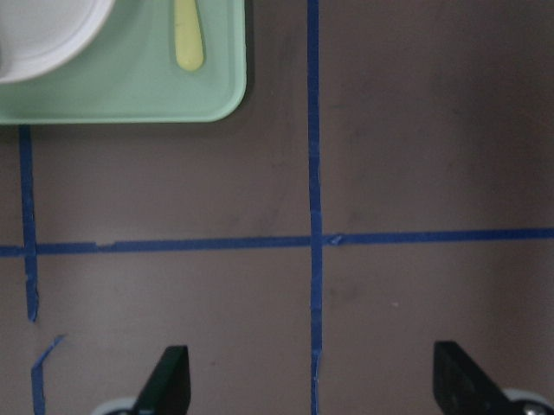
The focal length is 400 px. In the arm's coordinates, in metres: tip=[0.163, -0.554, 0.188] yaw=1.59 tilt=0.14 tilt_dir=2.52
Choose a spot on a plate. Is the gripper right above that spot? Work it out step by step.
Plate: at (43, 32)
Spot straight below the gripper: (276, 276)
Error right in the image ~ -0.185 m
Error up in the image ~ 0.208 m
Image right, in the arm's axes = (cos(yaw), sin(yaw)) = (cos(1.59), sin(1.59)) = (-0.019, 1.000)
Image up, in the arm's axes = (-sin(yaw), cos(yaw)) = (-1.000, -0.019)
Move = error right * image right + error up * image up = -0.185 * (-0.019, 1.000) + 0.208 * (-1.000, -0.019) = (-0.204, -0.189) m
Goal = tip + move = (0.163, -0.554) + (-0.204, -0.189) = (-0.041, -0.743) m
Distance to move = sqrt((-0.204)**2 + (-0.189)**2) = 0.278 m
Lined up (within 0.02 m)? 0.278 >= 0.02, so no
